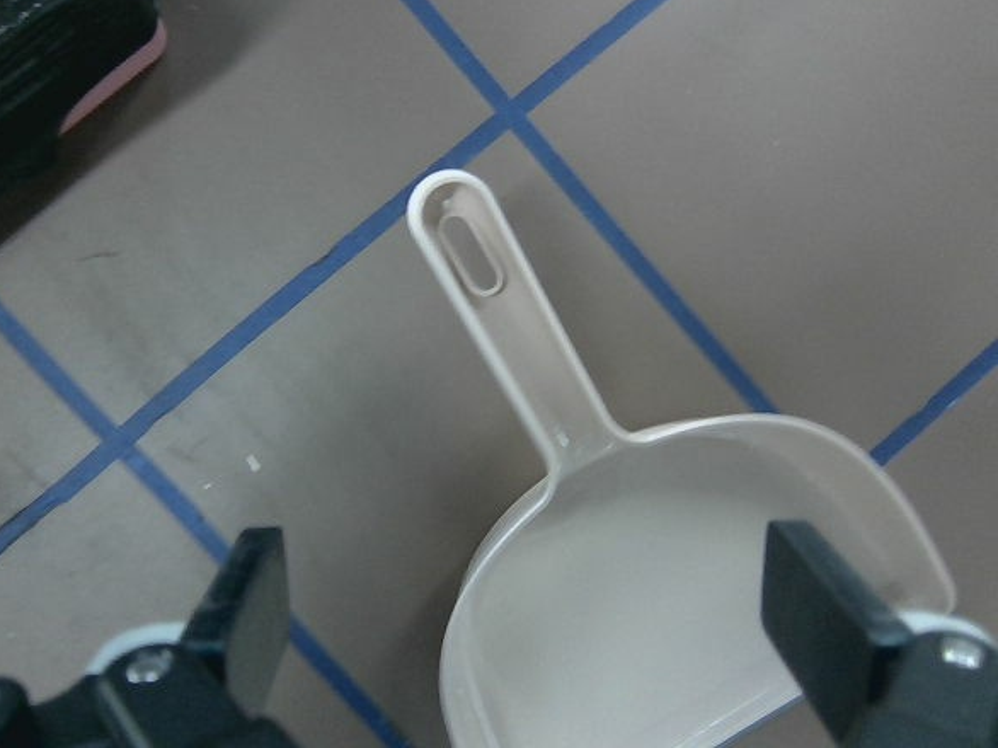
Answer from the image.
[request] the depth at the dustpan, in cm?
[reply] 37.4
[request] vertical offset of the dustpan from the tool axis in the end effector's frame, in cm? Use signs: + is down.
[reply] 14.1
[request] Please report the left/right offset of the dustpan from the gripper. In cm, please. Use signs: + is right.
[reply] 5.0
